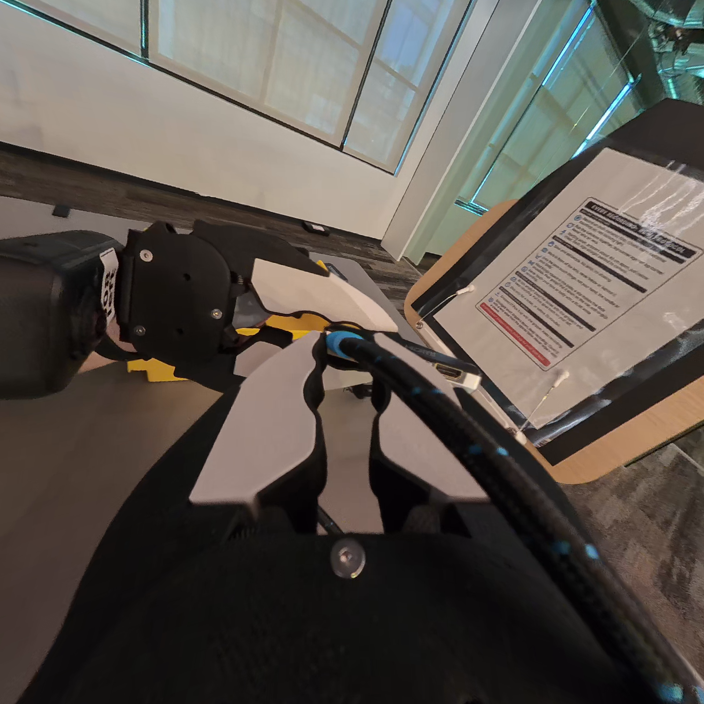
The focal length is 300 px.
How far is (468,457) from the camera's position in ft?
0.209

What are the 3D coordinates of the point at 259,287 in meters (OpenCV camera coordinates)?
(-0.050, -0.035, 0.161)

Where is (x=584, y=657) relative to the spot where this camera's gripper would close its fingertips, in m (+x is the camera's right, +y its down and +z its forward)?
(0.033, 0.048, -0.105)

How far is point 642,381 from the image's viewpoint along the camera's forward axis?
29.8cm

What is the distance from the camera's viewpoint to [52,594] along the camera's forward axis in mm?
213

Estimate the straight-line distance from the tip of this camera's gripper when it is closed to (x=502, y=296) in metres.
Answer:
0.335

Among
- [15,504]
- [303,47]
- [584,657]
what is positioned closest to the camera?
[584,657]

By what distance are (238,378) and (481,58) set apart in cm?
380.6

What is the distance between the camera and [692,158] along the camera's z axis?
0.320m

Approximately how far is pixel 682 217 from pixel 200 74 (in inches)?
114.09

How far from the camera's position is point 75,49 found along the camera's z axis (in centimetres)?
173.4

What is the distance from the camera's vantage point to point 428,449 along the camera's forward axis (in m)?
0.074

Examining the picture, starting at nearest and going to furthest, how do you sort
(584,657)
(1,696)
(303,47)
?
(584,657), (1,696), (303,47)

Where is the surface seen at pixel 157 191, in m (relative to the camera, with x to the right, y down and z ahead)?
(-1.536, -1.265, 2.329)

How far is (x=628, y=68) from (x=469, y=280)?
5.653 m

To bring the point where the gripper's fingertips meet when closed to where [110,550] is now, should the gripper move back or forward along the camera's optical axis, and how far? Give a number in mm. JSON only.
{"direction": "back", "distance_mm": 90}

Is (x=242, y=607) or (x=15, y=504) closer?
(x=242, y=607)

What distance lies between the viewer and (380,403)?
4.04 inches

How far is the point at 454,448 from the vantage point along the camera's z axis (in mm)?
67

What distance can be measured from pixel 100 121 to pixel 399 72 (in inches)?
94.00

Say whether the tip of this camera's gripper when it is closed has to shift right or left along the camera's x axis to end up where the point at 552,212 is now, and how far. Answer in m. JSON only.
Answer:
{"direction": "right", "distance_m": 0.259}

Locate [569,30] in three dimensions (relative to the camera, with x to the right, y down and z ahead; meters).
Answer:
(2.233, -3.294, 3.031)

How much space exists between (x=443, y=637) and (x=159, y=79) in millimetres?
2973

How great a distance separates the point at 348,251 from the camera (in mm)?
3104

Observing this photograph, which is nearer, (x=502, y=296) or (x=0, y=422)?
(x=0, y=422)

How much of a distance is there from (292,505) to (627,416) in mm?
374

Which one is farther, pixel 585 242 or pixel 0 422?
pixel 585 242
